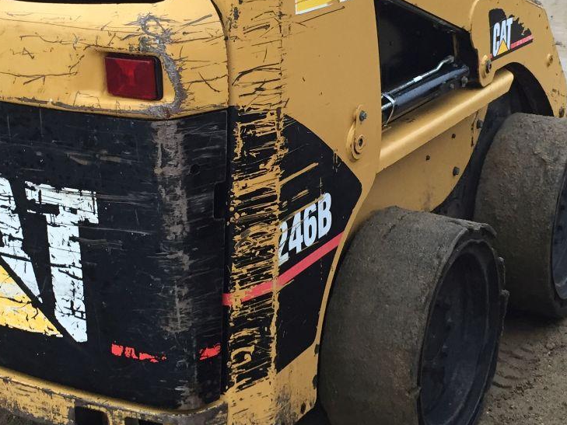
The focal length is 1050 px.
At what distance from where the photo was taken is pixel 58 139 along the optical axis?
7.92 ft

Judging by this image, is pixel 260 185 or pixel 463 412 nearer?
pixel 260 185

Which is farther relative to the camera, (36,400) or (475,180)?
(475,180)

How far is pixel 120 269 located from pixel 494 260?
4.46 ft

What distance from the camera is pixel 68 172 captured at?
95.5 inches

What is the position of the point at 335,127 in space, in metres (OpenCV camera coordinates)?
(0.13, -0.22, 2.70)

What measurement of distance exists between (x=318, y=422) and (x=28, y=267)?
128 cm

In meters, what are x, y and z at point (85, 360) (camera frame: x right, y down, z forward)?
(-0.48, 0.36, 2.58)

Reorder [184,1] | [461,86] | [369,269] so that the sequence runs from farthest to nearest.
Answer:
1. [461,86]
2. [369,269]
3. [184,1]

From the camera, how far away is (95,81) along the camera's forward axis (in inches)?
92.2

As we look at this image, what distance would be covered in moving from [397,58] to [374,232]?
2.28 feet

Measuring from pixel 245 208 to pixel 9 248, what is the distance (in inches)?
23.8

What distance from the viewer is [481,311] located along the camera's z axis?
11.2ft

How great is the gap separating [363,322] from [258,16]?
36.6 inches

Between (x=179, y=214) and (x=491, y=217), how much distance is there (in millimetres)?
1851

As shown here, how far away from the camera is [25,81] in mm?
2403

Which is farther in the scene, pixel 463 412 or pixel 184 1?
pixel 463 412

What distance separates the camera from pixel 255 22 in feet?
7.79

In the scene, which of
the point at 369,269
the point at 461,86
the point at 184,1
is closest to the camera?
the point at 184,1

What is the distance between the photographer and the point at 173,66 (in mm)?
2258

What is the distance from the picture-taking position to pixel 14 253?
257 centimetres

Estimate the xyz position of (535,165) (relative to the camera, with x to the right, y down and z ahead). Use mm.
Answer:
(934, -177, 3886)

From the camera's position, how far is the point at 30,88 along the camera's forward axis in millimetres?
2400
